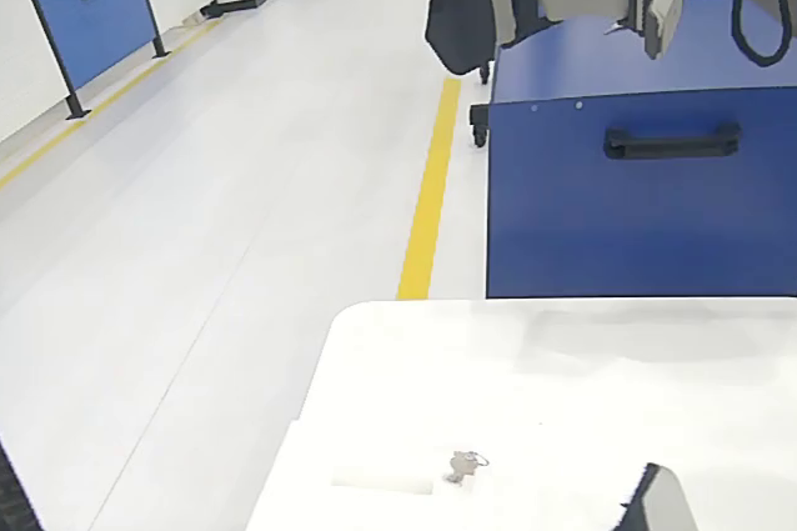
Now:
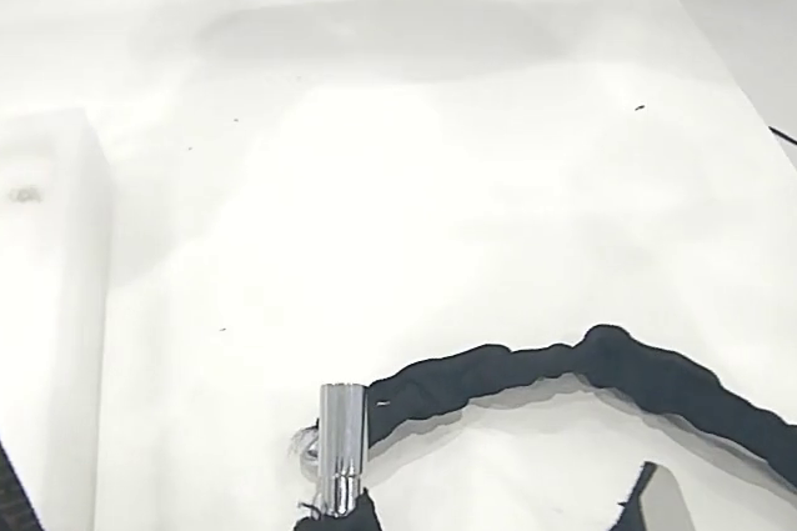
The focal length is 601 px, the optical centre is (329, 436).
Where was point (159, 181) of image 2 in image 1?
[497, 462]
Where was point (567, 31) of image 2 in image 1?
[767, 363]
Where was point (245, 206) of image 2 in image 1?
[555, 485]
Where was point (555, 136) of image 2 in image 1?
[762, 449]
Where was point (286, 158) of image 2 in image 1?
[577, 452]
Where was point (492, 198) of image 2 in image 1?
[720, 492]
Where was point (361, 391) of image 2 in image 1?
out of view
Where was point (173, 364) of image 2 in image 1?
out of view
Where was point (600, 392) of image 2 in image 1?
out of view
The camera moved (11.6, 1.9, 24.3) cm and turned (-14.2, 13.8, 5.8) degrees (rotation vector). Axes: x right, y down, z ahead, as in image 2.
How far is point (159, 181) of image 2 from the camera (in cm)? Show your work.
In image 1: (497, 462)
Lens distortion: small
With the camera's turn undone = (497, 462) rotated by (14.2, -13.8, -5.8) degrees = (344, 303)
Disparity in x = 344 - 159 = 185 px
Pixels from centre = 344 - 329 = 15 px
Depth = (focal length * move right - pixels from centre * move ahead) / disparity = (601 * 11.6 - 15 * 24.3) / 185 = (6971.6 - 364.5) / 185 = 6607.1 / 185 = 35.7 cm
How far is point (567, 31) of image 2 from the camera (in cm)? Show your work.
In image 1: (767, 363)
Lens distortion: too large to triangulate
Estimated depth ≈ 43.0 cm
